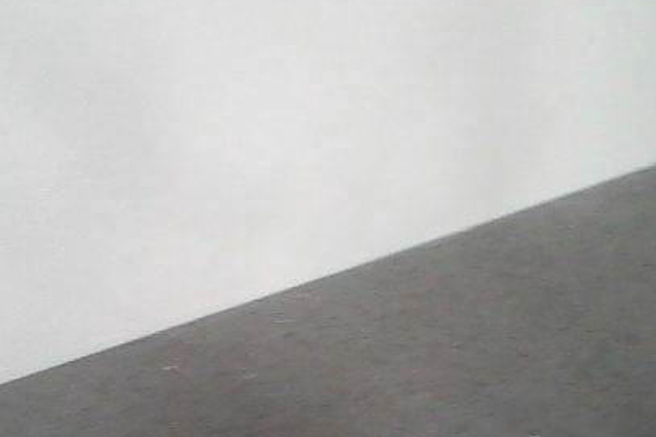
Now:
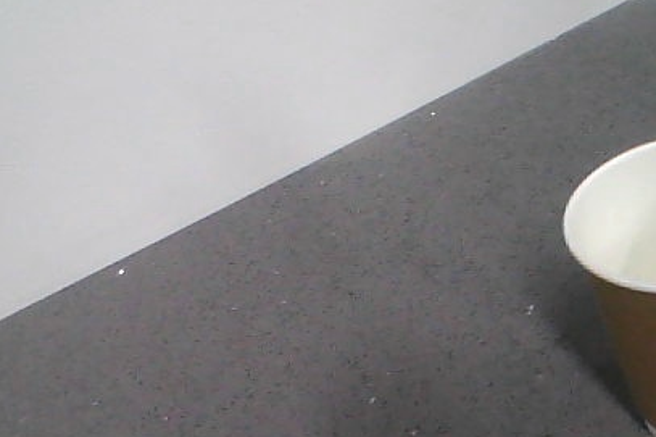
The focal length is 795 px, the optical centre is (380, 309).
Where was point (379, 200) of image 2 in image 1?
[216, 424]
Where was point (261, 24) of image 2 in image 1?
[94, 184]
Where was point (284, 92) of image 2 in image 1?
[113, 261]
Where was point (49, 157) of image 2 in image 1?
out of view
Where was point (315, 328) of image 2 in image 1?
out of view
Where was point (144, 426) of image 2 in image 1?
out of view
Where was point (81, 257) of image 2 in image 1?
out of view
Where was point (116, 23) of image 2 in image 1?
out of view
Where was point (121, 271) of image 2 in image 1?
out of view
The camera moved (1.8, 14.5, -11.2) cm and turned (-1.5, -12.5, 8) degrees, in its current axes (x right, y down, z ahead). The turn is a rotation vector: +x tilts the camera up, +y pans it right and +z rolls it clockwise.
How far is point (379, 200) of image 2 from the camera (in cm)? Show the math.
Match in image 1: (216, 424)
Lens distortion: small
Corrected for the turn = (216, 424) rotated by (1.5, 12.5, -8) degrees = (407, 410)
Shift in y = 410 - 200 = 210 px
Pixels from centre = 410 - 309 = 101 px
Depth = (focal length * move down - pixels from centre * move ahead) / shift = (795 * 14.5 - 101 * (-11.2)) / 210 = (11527.5 - (-1131.2)) / 210 = 12658.7 / 210 = 60.3 cm
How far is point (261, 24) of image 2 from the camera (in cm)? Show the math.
Match in image 1: (94, 184)
Lens distortion: small
Corrected for the turn = (94, 184) rotated by (1.5, 12.5, -8) degrees = (262, 197)
Shift in y = 197 - 24 = 173 px
Pixels from centre = 197 - 309 = -112 px
Depth = (focal length * move down - pixels from centre * move ahead) / shift = (795 * 14.5 - (-112) * (-11.2)) / 173 = (11527.5 - 1254.4) / 173 = 10273.1 / 173 = 59.4 cm
